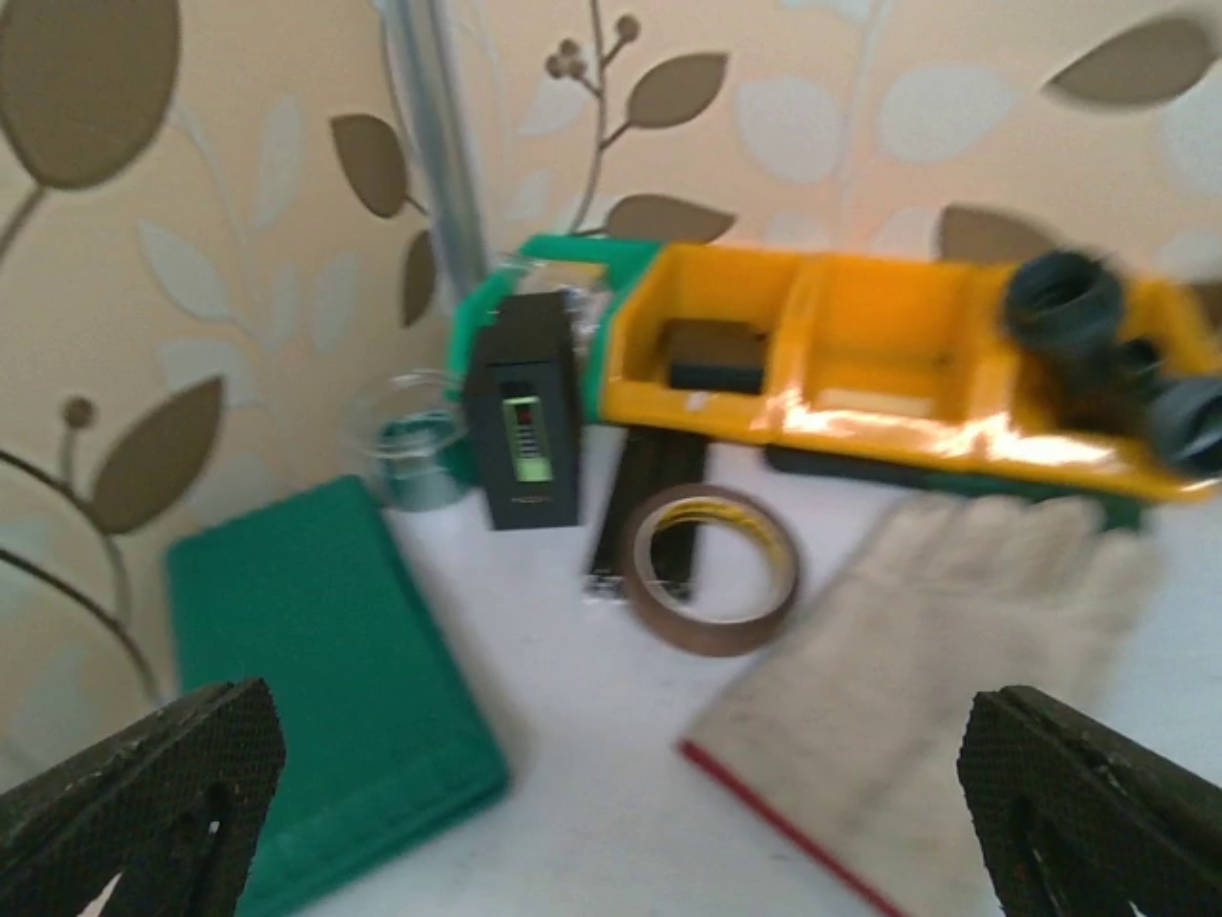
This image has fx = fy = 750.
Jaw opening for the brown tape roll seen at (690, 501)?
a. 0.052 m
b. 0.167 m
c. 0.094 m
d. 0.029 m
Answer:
c
